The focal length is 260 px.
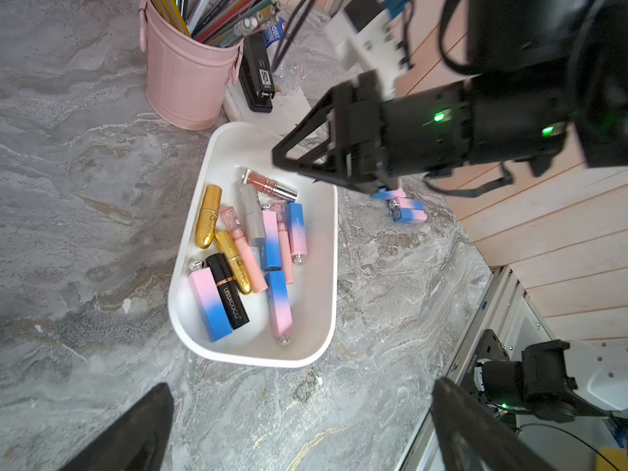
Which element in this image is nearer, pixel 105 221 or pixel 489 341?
pixel 105 221

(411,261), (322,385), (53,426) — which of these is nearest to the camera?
(53,426)

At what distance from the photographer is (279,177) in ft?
1.198

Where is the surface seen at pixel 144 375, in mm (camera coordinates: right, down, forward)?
(-156, 120, 232)

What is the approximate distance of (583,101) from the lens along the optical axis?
15.0 centimetres

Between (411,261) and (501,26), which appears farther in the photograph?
(411,261)

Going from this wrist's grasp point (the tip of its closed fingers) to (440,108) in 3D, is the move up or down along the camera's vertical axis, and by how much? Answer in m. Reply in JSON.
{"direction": "up", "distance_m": 0.131}

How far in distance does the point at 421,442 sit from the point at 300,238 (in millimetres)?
313

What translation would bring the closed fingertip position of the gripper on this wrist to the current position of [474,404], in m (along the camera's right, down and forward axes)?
(0.053, -0.004, -0.013)

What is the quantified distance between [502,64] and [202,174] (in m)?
0.240

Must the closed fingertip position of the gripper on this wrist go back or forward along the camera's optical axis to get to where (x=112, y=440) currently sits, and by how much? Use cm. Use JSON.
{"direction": "back", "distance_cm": 3.1}

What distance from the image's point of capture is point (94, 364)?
8.55 inches

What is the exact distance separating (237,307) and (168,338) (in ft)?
0.229

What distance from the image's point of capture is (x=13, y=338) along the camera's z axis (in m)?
0.197

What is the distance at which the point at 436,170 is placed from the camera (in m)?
0.189

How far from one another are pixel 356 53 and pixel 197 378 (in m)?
0.307

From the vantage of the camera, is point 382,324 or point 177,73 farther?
point 382,324

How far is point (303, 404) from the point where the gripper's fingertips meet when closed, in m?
0.243

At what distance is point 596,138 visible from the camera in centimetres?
15.6

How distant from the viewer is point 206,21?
27.6 cm

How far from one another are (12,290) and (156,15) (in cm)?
25.6

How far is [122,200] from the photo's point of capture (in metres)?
0.271

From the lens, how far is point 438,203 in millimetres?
598

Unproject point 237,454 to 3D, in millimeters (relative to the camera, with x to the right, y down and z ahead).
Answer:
(-75, 199, 249)

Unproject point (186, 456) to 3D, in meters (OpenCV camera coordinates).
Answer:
(-0.115, 0.186, 0.228)

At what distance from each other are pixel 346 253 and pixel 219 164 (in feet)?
0.710

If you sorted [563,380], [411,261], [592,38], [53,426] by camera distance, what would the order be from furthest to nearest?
[411,261]
[563,380]
[53,426]
[592,38]
